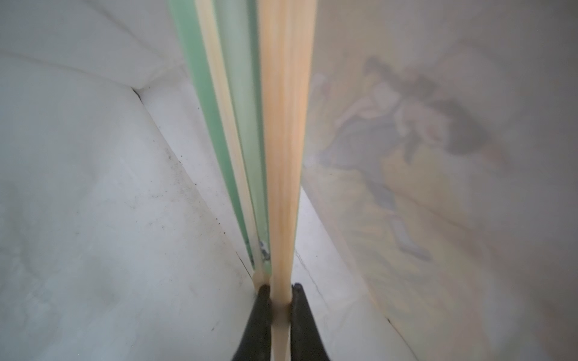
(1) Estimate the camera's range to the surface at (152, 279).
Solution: 162 millimetres
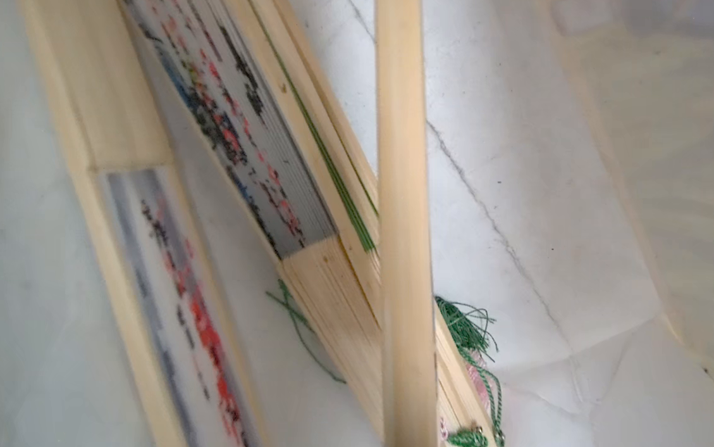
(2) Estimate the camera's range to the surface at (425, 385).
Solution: 83 millimetres
